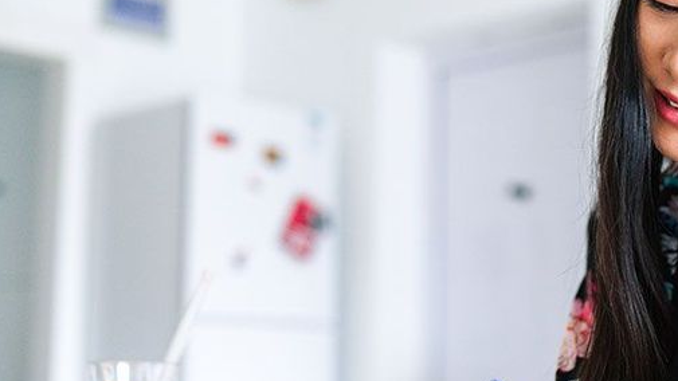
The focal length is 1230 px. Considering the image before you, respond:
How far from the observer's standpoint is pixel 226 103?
4.22 meters

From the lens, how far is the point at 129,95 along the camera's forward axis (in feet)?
15.5

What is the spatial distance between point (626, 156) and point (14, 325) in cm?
401

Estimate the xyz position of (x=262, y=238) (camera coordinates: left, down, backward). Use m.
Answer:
(0.26, 0.16, -4.26)

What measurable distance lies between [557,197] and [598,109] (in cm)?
273

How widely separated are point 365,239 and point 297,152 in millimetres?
395

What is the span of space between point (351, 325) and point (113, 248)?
0.90 m

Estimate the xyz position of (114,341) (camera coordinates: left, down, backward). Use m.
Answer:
(0.79, 0.53, -4.39)

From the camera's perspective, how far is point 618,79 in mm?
1146

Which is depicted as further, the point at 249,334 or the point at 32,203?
the point at 32,203

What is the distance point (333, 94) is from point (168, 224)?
846mm

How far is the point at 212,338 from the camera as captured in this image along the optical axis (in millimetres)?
4108

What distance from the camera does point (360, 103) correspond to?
450 cm

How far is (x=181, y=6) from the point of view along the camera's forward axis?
491 centimetres

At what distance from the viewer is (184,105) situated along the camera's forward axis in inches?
164

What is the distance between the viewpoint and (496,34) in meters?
4.20

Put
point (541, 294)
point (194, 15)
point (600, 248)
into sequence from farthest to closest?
1. point (194, 15)
2. point (541, 294)
3. point (600, 248)

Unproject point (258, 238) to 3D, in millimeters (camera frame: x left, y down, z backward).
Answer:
(275, 164, -4245)

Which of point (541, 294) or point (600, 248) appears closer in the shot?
point (600, 248)

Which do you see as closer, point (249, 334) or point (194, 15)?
point (249, 334)

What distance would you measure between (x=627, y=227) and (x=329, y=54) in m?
3.56

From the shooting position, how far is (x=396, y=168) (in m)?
4.41

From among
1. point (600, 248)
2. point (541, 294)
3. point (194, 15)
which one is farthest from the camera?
point (194, 15)
